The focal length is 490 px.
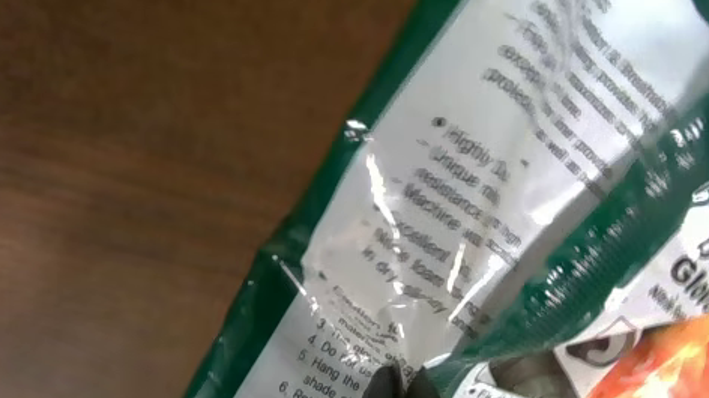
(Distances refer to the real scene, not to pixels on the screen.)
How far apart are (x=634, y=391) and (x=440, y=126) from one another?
9.9 cm

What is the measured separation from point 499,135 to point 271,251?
8.2 cm

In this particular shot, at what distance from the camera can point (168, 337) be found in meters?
0.165

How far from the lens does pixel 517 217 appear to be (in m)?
0.154

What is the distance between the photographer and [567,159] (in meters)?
0.160

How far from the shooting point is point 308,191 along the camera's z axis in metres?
0.166

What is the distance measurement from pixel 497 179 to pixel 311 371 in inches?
3.25

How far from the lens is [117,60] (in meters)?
0.167

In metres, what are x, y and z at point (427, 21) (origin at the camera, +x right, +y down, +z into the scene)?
(0.024, -0.058, 0.161)

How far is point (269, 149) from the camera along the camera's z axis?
167mm

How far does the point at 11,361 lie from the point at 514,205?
16.9 cm

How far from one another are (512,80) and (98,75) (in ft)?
0.435

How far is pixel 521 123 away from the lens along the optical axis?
0.153 meters

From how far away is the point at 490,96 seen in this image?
0.151 meters

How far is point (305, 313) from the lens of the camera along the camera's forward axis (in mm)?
146

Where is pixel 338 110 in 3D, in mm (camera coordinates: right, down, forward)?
(-5, -30, 167)

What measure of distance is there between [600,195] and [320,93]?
102 mm

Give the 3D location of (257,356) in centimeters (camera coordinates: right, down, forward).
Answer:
(-2.9, 4.8, 14.9)
